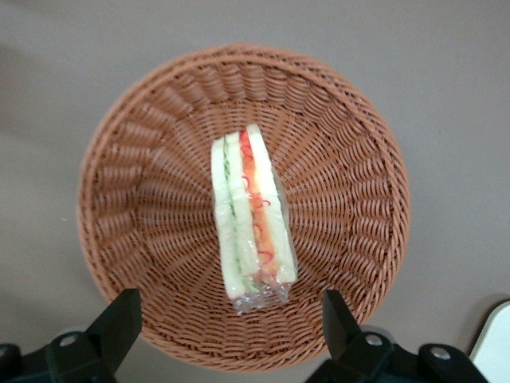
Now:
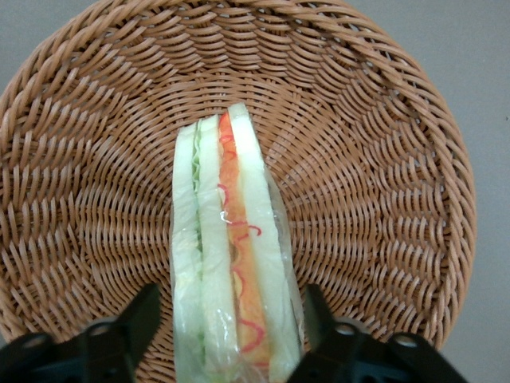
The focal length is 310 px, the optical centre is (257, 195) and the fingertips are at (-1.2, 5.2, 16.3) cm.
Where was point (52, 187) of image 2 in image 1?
[124, 182]
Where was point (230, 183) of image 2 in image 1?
[250, 175]
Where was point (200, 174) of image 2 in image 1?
[230, 170]
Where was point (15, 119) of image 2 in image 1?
[109, 136]
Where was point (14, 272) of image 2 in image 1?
[102, 238]
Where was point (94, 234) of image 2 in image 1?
[149, 215]
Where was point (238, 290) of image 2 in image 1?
[257, 236]
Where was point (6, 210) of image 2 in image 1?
[98, 196]
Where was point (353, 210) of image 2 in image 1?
[332, 196]
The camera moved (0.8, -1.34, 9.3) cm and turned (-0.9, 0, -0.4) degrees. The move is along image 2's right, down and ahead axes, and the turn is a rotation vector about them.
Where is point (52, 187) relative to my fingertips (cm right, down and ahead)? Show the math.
In image 1: (124, 182)
Lens distortion: small
With the camera's turn undone = (124, 182) rotated by (0.9, 0, 0.4) degrees = (124, 176)
Disparity in x = 124 − 52 = 72 px
Pixels from centre = 124 − 257 = -133 px
Depth = (focal length × move right − pixels from centre × move ahead) / disparity = (310 × 0.8 − (-133) × 9.3) / 72 = (248 − (-1236.9)) / 72 = 1484.9 / 72 = 20.6 cm
Right of the camera = (x − centre x) × depth / focal length = (52 − 257) × 20.6 / 310 = -13.6 cm
Down from the camera = (y − centre y) × depth / focal length = (187 − 195) × 20.6 / 310 = -0.5 cm
Offset = (right, down, depth) − fingertips = (-13.6, -0.5, 20.6) − (-1.2, 5.2, 16.3) = (-12.4, -5.7, 4.3) cm
Would the fingertips close on that exact spot? no
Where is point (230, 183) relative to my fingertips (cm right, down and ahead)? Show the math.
In image 1: (250, 175)
Lens distortion: small
With the camera's turn undone = (250, 175) rotated by (0.9, 0, 0.4) degrees = (250, 170)
Disparity in x = 250 − 230 = 20 px
Pixels from centre = 250 − 257 = -7 px
Depth = (focal length × move right − pixels from centre × move ahead) / disparity = (310 × 0.8 − (-7) × 9.3) / 20 = (248 − (-65.1)) / 20 = 313.1 / 20 = 15.7 cm
Right of the camera = (x − centre x) × depth / focal length = (230 − 257) × 15.7 / 310 = -1.4 cm
Down from the camera = (y − centre y) × depth / focal length = (183 − 195) × 15.7 / 310 = -0.6 cm
Offset = (right, down, depth) − fingertips = (-1.4, -0.6, 15.7) − (-1.2, 5.2, 16.3) = (-0.2, -5.8, -0.6) cm
Would the fingertips close on that exact spot? no
